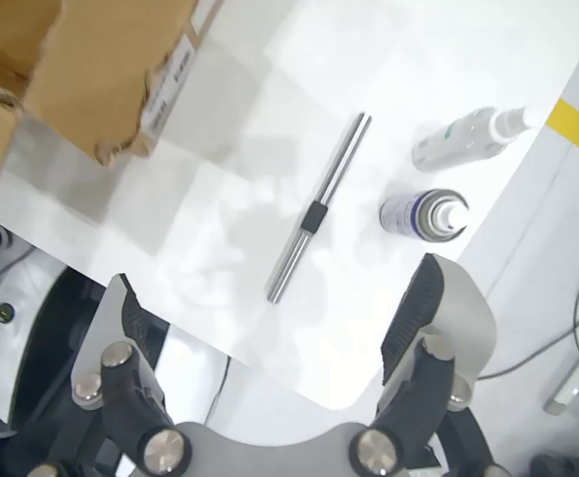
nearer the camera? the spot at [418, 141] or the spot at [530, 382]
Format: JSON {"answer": "spot at [418, 141]"}
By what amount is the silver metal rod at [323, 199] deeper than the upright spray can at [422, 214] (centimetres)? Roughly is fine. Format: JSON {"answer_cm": 8}
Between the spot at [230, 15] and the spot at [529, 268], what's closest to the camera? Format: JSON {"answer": "spot at [230, 15]"}
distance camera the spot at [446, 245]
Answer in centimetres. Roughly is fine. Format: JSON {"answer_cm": 33}
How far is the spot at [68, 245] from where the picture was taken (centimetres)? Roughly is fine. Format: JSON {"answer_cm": 33}
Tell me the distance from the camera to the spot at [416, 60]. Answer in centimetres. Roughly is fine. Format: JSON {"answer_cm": 31}
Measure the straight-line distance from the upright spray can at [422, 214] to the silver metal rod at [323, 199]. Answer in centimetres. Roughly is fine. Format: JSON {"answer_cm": 11}
